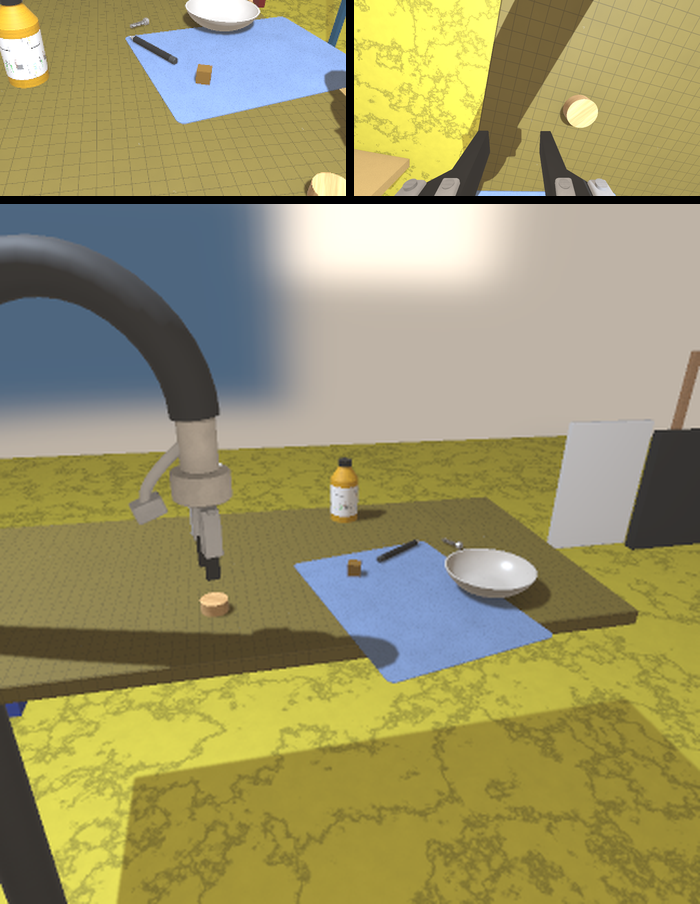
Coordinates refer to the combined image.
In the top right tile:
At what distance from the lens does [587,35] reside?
194 millimetres

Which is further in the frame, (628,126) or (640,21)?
(628,126)

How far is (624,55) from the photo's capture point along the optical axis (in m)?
0.203

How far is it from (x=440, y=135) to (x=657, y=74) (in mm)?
1493

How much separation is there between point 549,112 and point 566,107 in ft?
0.096

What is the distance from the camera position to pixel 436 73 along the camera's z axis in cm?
112.7

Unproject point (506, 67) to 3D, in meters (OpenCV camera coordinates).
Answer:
(-0.028, -0.043, 0.204)

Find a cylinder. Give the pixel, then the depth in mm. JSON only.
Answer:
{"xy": [580, 111], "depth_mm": 205}

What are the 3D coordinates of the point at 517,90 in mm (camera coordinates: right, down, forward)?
(-14, -11, 214)

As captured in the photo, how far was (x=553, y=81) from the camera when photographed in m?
0.212

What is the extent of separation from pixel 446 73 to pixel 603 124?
3.894ft

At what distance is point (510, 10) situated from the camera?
0.182 m

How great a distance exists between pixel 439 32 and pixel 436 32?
0.017 metres

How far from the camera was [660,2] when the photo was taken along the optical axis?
0.604 ft

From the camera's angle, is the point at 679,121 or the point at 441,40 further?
the point at 441,40

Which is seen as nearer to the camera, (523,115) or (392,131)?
(523,115)

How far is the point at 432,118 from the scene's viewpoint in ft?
4.078

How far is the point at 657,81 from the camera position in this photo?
0.216 m
